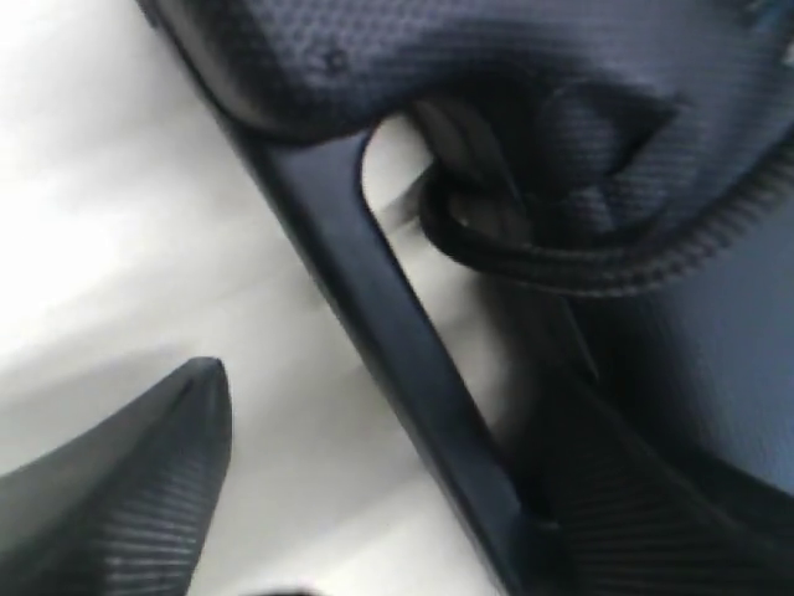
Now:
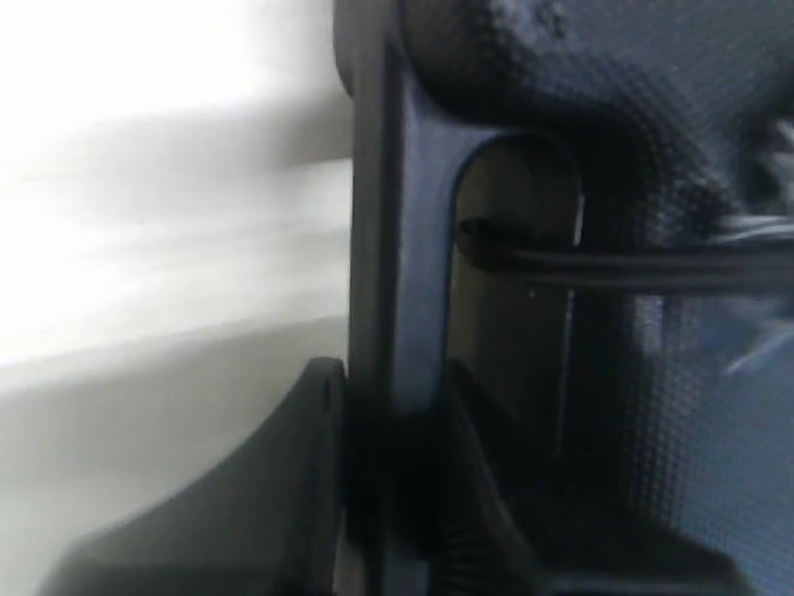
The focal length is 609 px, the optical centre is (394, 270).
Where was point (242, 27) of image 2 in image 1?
out of view
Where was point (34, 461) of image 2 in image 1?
out of view
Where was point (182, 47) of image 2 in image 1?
out of view
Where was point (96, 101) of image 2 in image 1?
out of view
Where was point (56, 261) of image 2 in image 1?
out of view
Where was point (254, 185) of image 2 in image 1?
out of view
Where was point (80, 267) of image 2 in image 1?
out of view
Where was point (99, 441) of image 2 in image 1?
out of view
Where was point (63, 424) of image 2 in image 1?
out of view
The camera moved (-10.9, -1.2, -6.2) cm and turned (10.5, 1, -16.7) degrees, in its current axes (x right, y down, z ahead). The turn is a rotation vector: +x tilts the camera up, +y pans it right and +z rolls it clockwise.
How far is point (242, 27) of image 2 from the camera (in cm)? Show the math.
In image 1: out of view, so can't triangulate
Depth ~ 15.1 cm
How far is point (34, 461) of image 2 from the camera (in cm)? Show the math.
In image 1: out of view, so can't triangulate
Depth ~ 15.0 cm
